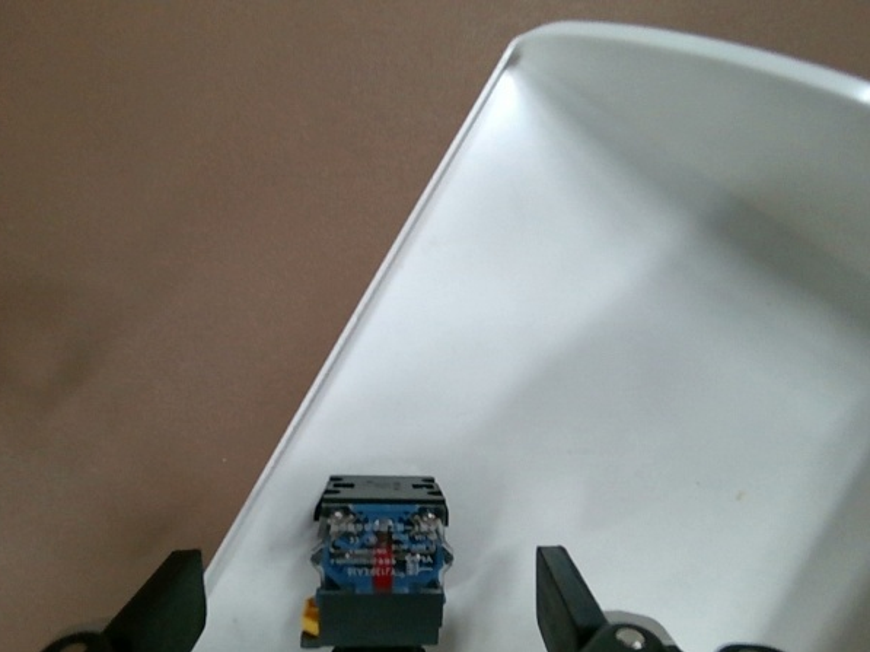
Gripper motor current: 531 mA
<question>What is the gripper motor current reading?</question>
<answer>The gripper motor current is 531 mA.</answer>
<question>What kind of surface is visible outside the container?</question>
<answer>It is a plain brown surface.</answer>
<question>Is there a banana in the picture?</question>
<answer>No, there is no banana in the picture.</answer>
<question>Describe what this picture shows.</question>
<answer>A small black and blue electrical component with a red stripe and a yellow-orange part sits in a white container on a brown surface, with two dark gripper fingers at the bottom edge.</answer>
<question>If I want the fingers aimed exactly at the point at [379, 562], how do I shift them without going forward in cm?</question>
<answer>0.3 to the right / 0.4 down</answer>
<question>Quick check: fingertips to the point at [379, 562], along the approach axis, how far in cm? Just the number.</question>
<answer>0.6</answer>
